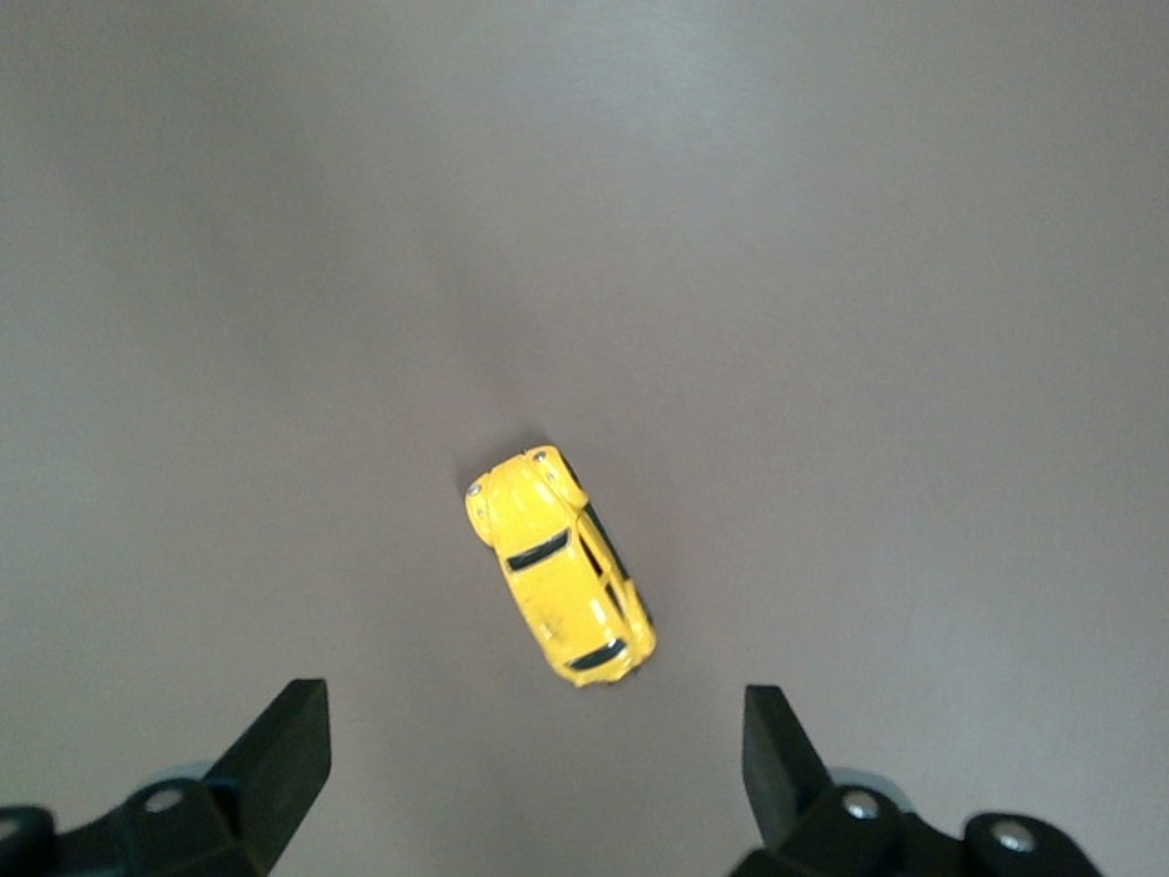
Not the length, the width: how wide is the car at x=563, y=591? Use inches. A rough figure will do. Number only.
2
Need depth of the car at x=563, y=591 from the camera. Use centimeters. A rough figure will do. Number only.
27
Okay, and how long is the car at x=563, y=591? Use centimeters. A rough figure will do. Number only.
10
